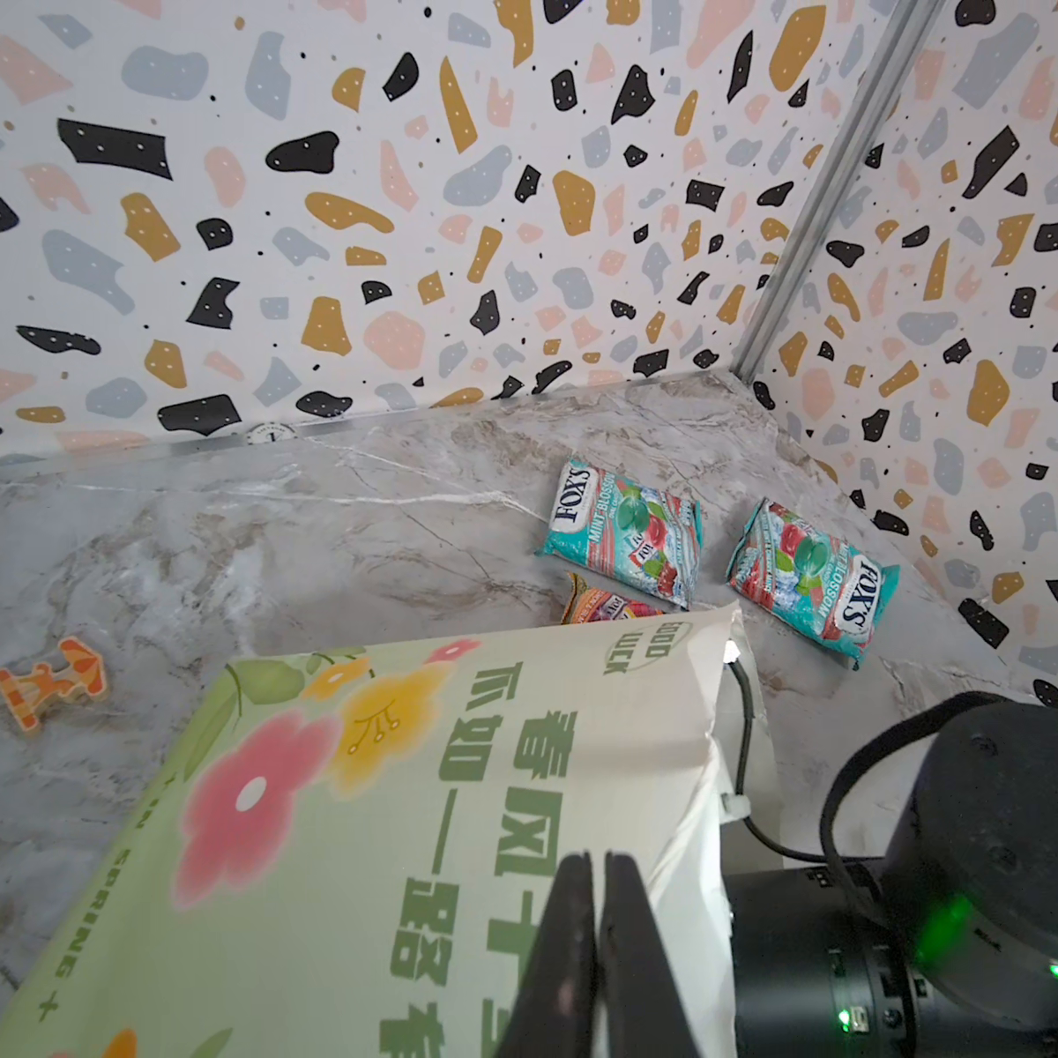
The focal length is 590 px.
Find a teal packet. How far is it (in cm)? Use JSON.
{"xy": [796, 567], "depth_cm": 55.7}
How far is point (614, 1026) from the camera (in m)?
0.064
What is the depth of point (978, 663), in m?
0.607
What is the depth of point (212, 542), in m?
0.445
